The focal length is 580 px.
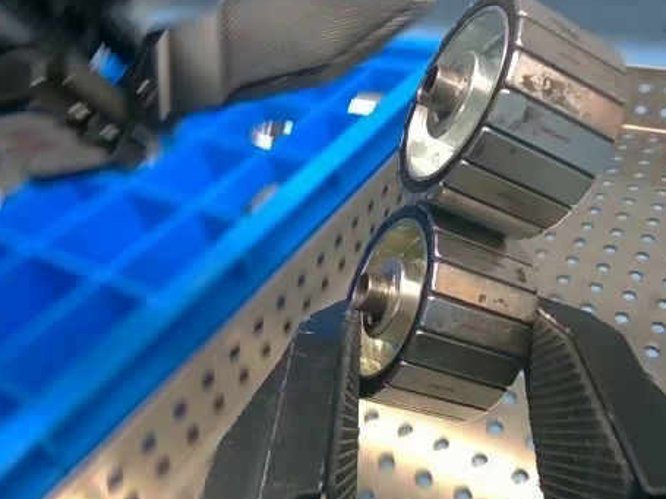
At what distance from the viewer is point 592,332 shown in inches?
3.04

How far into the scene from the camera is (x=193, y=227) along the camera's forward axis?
31.1cm

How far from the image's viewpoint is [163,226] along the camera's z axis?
300mm

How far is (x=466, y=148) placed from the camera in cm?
8.7

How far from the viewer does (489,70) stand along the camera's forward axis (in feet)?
0.292

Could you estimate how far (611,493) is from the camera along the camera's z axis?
0.060 metres

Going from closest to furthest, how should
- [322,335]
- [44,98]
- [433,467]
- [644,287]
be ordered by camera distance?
[322,335] < [44,98] < [433,467] < [644,287]

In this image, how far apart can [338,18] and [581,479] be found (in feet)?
0.322

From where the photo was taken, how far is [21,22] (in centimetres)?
11.8

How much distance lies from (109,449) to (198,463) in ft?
0.146

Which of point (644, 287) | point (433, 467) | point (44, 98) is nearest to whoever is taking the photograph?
point (44, 98)

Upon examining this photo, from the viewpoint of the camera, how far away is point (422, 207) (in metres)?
0.099

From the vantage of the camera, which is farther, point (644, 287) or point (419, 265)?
point (644, 287)

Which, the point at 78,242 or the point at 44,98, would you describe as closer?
the point at 44,98

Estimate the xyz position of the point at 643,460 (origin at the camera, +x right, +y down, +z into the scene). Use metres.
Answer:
(0.032, 0.022, 0.058)

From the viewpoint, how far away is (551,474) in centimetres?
7.8

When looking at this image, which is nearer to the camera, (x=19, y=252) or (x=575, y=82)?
(x=575, y=82)

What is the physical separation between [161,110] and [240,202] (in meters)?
0.197

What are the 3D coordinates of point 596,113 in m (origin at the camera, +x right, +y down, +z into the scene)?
(0.040, -0.021, 0.085)

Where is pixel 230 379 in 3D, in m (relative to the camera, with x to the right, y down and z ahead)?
(-0.042, 0.054, 0.242)

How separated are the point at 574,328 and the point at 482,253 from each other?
2.0 centimetres

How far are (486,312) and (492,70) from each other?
38 millimetres

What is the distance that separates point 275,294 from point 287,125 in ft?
0.567
